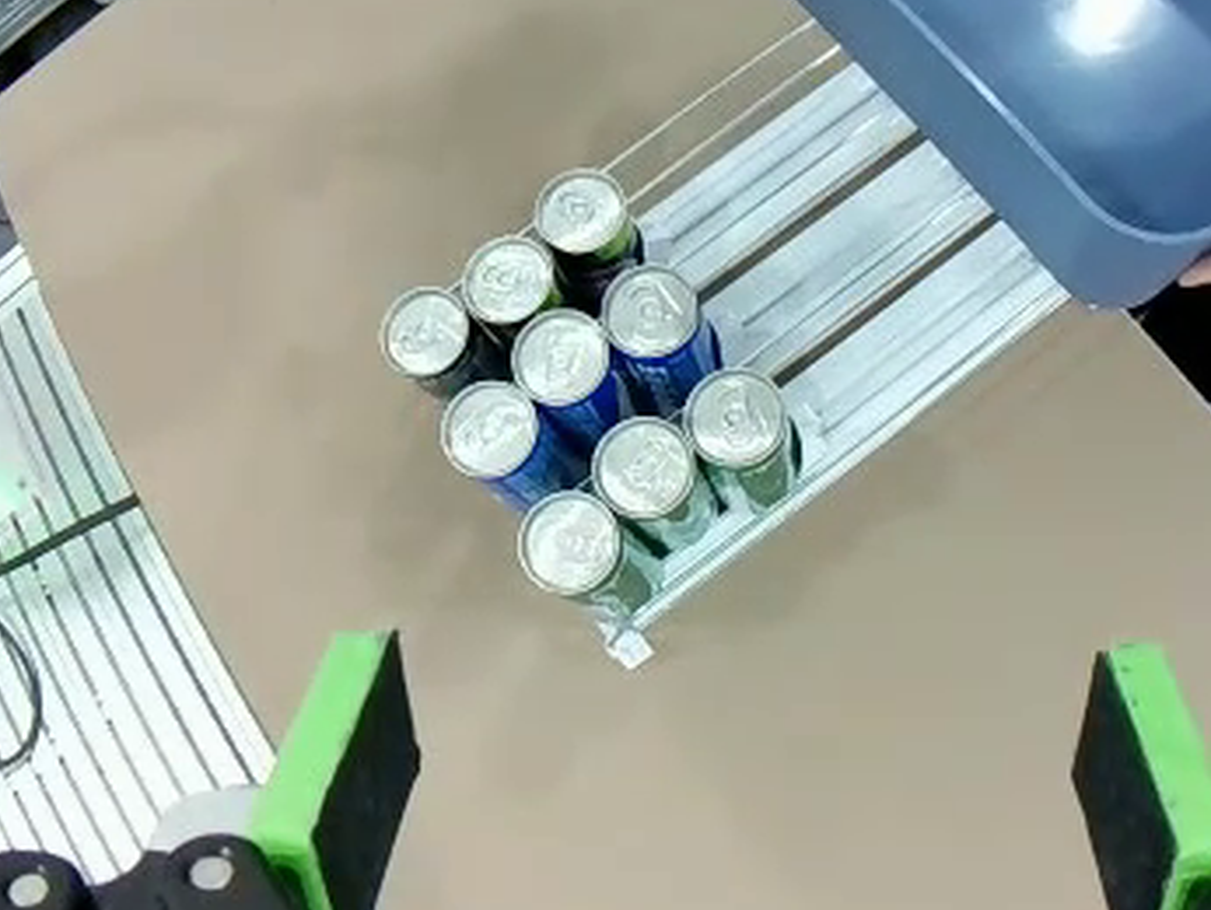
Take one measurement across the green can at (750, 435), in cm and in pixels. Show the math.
Physical span ≈ 4.9 cm
Opposite edges: (702, 460), (789, 417)
Apparent span = √((789 - 702)² + (460 - 417)²) = 97 px
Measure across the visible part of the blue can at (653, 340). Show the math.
Physical span ≈ 4.7 cm
Opposite edges: (625, 360), (700, 309)
Apparent span = √((700 - 625)² + (360 - 309)²) = 91 px
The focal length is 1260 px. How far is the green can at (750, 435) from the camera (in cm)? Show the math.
Depth = focal length × physical span / apparent span = 1260 × 4.9 / 97 = 63.6 cm
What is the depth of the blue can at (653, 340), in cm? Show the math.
Depth = focal length × physical span / apparent span = 1260 × 4.7 / 91 = 65.1 cm
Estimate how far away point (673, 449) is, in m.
0.626
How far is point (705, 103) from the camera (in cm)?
85.2
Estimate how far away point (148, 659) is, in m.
0.901
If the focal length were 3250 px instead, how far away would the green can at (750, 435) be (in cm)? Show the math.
Depth = focal length × physical span / apparent span = 3250 × 4.9 / 97 = 164.2 cm
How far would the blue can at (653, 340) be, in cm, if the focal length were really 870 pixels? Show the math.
Depth = focal length × physical span / apparent span = 870 × 4.7 / 91 = 44.9 cm
